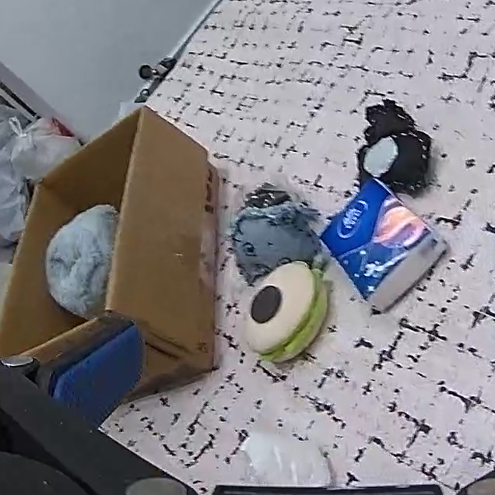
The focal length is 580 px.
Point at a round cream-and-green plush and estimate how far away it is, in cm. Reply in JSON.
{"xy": [286, 310], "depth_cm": 33.0}
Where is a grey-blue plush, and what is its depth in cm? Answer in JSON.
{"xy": [275, 240], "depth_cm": 36.0}
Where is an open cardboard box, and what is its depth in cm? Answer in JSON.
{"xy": [163, 249], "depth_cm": 38.3}
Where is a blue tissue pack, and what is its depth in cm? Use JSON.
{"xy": [383, 251], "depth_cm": 31.2}
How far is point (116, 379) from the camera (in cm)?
11.0
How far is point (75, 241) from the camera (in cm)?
43.9
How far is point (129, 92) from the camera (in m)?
1.60
